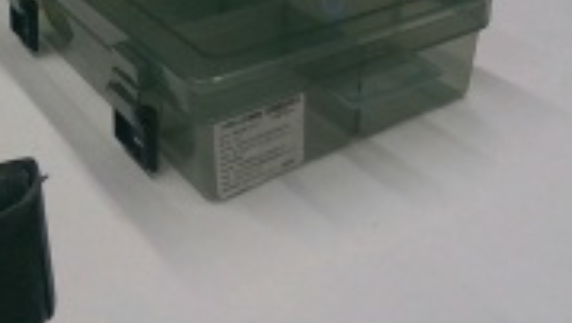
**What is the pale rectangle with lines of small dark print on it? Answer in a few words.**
A printed label

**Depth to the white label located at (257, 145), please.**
around 23.0 centimetres

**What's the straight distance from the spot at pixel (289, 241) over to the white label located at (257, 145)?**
around 3.4 centimetres

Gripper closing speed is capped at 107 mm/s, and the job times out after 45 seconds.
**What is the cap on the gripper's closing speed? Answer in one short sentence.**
The gripper's closing speed is capped at 107 mm/s.

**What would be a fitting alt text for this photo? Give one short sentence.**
A translucent greenish plastic case with dark latches sits on a pale surface.

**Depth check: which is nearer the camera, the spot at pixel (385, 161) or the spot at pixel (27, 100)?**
the spot at pixel (385, 161)

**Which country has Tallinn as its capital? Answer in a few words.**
Estonia

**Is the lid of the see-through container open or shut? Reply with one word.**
Shut

